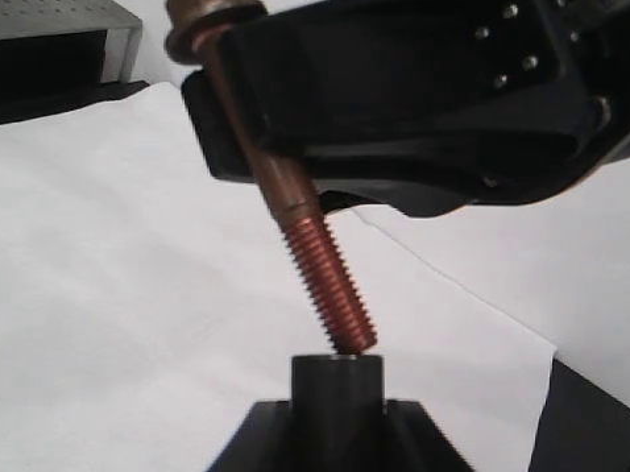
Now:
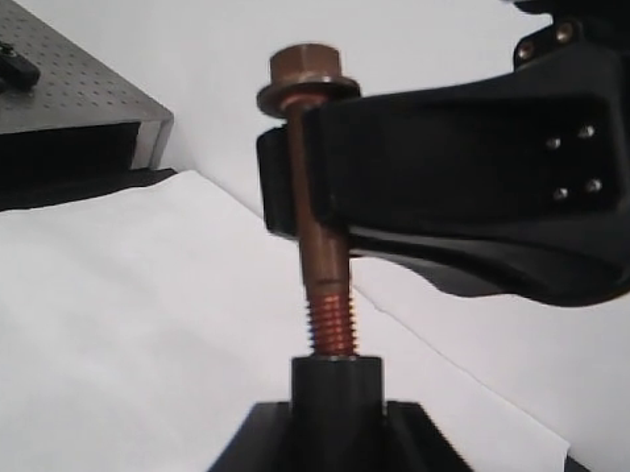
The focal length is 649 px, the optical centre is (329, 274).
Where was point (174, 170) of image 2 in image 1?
[147, 82]
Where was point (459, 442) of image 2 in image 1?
[447, 348]
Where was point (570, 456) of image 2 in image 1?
[557, 359]
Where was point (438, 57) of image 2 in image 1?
out of view
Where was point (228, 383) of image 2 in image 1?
[215, 298]
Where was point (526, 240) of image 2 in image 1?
moved
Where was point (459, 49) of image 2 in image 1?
out of view
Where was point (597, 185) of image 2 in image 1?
moved
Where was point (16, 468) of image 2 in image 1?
[4, 387]
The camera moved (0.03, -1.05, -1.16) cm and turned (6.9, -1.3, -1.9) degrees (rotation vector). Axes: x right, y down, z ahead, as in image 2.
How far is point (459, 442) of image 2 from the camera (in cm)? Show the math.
Same point in image 1: (447, 348)
Lens distortion: small
Without the rotation = (447, 348) rotated by (-6.9, 1.3, 1.9) degrees = (461, 433)
Shift in y = 433 − 442 = -9 px, too small to triangulate
Estimated depth ≈ 65.9 cm
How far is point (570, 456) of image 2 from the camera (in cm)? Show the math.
Same point in image 1: (557, 359)
Lens distortion: small
Without the rotation = (557, 359) rotated by (-6.9, 1.3, 1.9) degrees = (575, 449)
Shift in y = 449 − 456 = -7 px, too small to triangulate
Estimated depth ≈ 73.5 cm
